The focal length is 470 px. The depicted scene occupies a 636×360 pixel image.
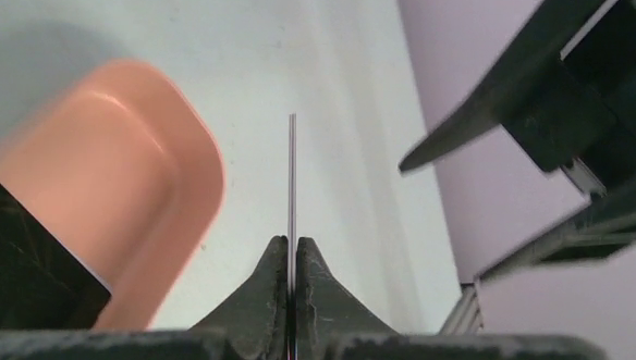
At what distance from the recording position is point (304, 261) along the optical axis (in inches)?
4.60

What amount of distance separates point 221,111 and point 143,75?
10.1cm

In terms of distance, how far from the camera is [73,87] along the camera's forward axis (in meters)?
0.244

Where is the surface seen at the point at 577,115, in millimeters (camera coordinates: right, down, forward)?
(125, -31, 231)

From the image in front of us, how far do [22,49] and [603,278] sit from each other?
804 millimetres

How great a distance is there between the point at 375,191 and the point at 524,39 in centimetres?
34.9

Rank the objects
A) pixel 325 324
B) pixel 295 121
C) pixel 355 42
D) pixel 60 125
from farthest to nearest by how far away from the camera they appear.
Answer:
1. pixel 355 42
2. pixel 295 121
3. pixel 60 125
4. pixel 325 324

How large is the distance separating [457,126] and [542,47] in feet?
0.159

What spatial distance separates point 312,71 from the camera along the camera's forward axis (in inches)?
18.58

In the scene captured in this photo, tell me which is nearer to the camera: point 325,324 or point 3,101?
point 325,324

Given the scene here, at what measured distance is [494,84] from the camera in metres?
0.217

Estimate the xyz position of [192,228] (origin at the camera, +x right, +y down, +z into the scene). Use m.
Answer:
(-0.071, 0.028, 0.262)

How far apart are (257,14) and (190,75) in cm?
11.4

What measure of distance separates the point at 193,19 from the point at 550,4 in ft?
0.769

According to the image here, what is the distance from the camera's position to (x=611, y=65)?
216 millimetres

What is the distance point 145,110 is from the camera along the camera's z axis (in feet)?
0.887

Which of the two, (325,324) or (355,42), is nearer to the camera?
(325,324)

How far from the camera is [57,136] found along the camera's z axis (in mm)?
232

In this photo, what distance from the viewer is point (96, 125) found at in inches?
9.94

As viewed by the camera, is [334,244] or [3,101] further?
[334,244]

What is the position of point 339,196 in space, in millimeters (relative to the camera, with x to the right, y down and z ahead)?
(21, 17, 479)

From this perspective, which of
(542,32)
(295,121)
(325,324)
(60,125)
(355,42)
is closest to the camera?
(325,324)

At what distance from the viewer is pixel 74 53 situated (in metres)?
0.252
